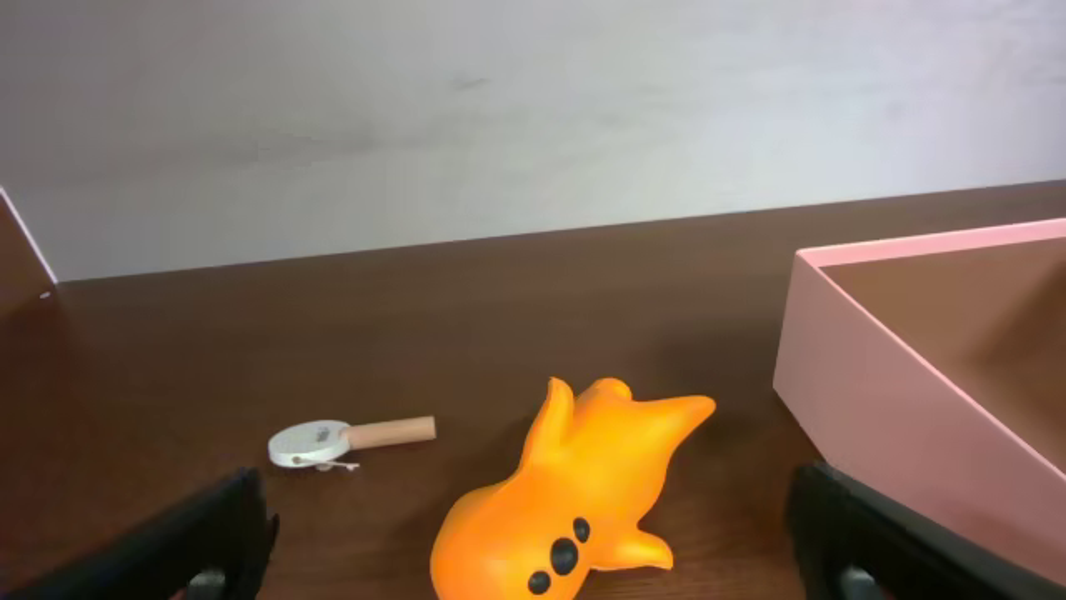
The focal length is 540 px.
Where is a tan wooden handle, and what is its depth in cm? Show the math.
Location: (408, 430)
Endpoints: (347, 438), (435, 427)
Span in the image = √((435 - 347)² + (438 - 427)²) = 89 px
Real span ≈ 5.5 cm
Distance from the camera = focal length × real span / span in the image = 540 × 5.5 / 89 = 33.4 cm
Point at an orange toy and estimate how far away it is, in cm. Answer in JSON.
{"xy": [538, 527], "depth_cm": 21.4}
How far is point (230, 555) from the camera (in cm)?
8.3
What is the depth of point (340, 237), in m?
0.614
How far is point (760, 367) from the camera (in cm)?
38.0
